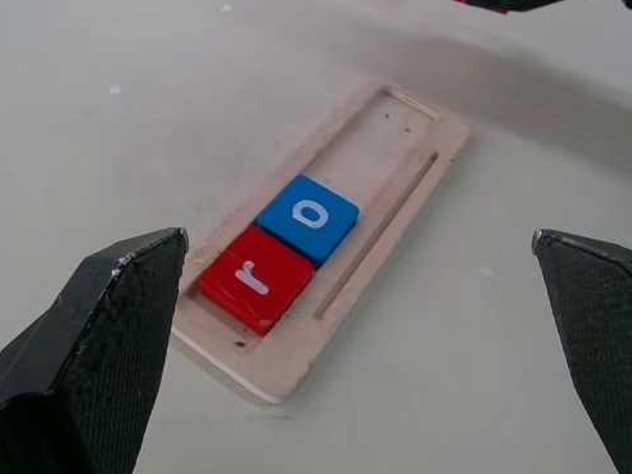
Operator: ok so the wooden tray and the blue tile near [308, 216], which one is further away from the camera in this shot
Robot: the wooden tray
Operator: Width across the blue tile near [308, 216], please. In mm, please.
Robot: 31 mm
Operator: Measure the blue tile near [308, 216] to the wooden tray near [386, 148], straight line. In mm, please.
Robot: 60 mm
Operator: Judging by the image, how wide do you think the wooden tray is, in mm?
Robot: 59 mm
